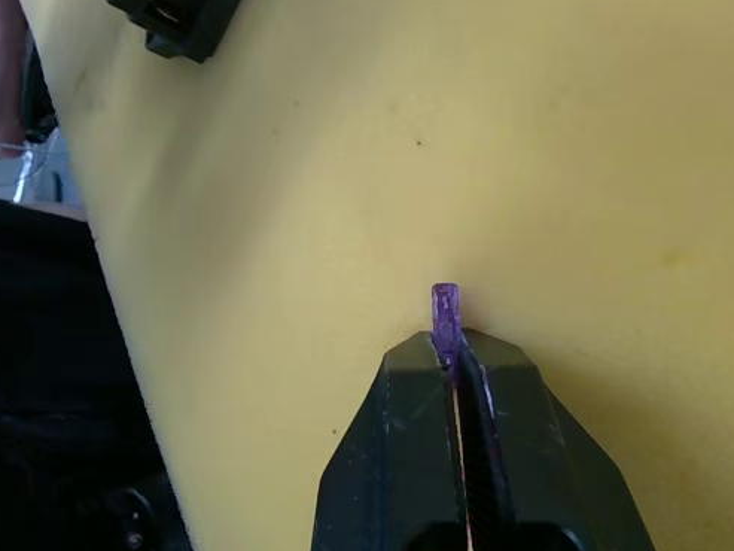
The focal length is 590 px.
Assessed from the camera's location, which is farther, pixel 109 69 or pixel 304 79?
pixel 109 69

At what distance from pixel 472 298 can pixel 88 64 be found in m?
0.25

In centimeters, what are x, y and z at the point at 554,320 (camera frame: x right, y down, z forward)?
(3.0, 0.7, 9.0)

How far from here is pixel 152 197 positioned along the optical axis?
0.21m

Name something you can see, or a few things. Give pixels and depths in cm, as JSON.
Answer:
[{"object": "purple fuse", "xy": [442, 307], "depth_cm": 9.9}]

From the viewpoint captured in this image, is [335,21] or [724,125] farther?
[335,21]

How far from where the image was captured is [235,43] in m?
0.18

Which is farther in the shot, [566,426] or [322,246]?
[322,246]

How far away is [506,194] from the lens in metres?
0.10

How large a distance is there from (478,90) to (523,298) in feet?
0.13

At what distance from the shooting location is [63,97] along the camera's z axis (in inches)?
12.04

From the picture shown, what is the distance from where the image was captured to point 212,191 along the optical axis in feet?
0.58

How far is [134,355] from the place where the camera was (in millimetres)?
215

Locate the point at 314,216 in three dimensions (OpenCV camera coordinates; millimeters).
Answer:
(-12, -14, 138)

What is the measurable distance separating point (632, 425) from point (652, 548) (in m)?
0.02

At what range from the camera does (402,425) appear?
6.7 cm

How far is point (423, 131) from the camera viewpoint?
11.6 cm

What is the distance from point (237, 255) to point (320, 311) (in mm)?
42
